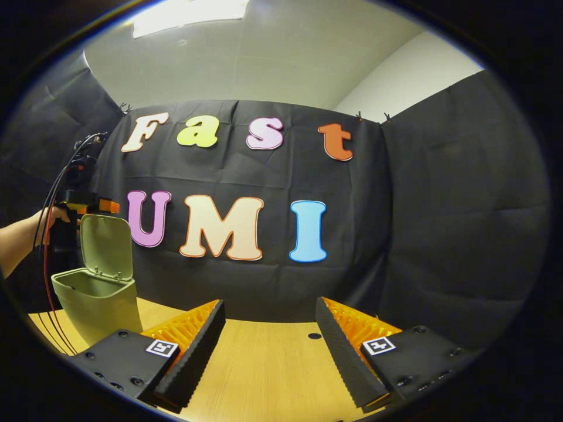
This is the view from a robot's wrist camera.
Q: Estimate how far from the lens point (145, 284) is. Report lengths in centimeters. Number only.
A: 64.0
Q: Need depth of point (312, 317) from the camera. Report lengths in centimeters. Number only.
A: 71.4
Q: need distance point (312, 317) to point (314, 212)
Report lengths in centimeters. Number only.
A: 54.1
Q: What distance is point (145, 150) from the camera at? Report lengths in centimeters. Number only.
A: 81.3
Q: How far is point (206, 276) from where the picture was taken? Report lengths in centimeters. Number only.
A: 70.0
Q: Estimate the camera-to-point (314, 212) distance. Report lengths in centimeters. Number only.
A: 82.2
